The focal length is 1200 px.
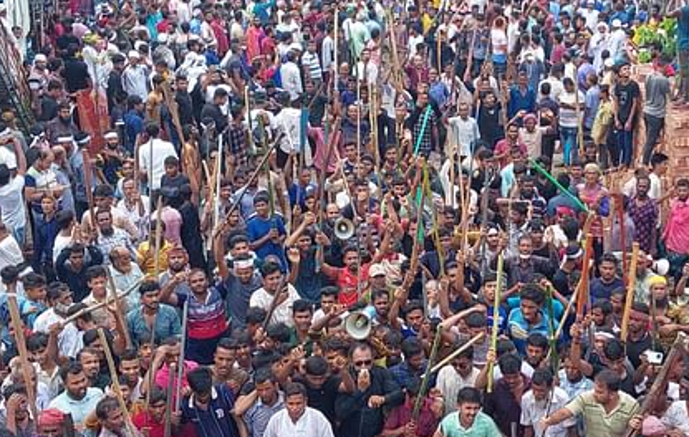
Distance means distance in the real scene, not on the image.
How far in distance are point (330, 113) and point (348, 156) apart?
865mm

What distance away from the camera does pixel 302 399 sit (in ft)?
22.8

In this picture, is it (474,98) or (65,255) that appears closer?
(65,255)

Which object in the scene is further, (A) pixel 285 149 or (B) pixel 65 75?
(B) pixel 65 75

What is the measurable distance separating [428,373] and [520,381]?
1.96ft

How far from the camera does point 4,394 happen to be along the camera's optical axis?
720 cm

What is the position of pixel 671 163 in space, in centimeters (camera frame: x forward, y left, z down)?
(1249, -344, -58)

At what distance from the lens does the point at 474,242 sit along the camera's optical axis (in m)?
9.97

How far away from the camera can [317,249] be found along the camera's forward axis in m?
9.83

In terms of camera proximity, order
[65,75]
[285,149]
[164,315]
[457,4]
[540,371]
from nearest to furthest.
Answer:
[540,371]
[164,315]
[285,149]
[65,75]
[457,4]

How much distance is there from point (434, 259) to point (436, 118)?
5185 millimetres

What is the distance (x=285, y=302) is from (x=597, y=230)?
3.02 m

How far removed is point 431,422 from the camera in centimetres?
738

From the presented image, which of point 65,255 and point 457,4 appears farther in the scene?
point 457,4

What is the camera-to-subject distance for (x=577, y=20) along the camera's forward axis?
17812mm

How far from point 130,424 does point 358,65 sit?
8557 mm

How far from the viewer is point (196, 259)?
35.0 ft

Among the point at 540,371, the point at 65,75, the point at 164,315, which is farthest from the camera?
the point at 65,75

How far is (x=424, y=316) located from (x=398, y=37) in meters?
9.25

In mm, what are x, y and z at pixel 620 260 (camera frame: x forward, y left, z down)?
(9497, -2197, 336)

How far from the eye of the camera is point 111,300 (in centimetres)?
828

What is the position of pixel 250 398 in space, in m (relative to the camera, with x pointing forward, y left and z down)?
(7.27, 0.56, 1.08)

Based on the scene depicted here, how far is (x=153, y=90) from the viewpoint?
14.5 m
